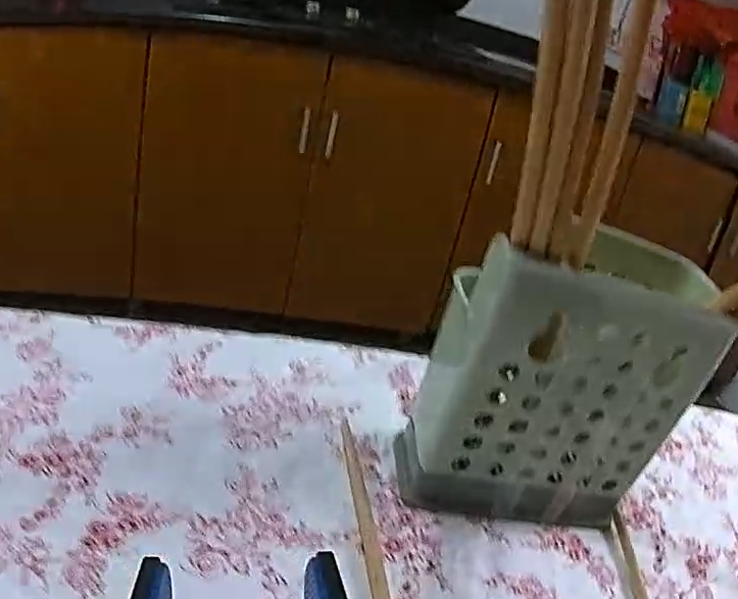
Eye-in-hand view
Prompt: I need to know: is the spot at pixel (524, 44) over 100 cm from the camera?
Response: yes

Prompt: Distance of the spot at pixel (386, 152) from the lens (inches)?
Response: Roughly 55.0 in from the viewpoint.

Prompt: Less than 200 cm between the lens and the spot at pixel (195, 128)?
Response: yes

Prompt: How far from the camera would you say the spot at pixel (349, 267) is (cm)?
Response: About 152.9 cm.

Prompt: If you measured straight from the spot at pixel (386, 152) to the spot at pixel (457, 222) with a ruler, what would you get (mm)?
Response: I'd say 251 mm.

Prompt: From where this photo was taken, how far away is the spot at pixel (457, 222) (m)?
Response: I'd estimate 1.513 m.

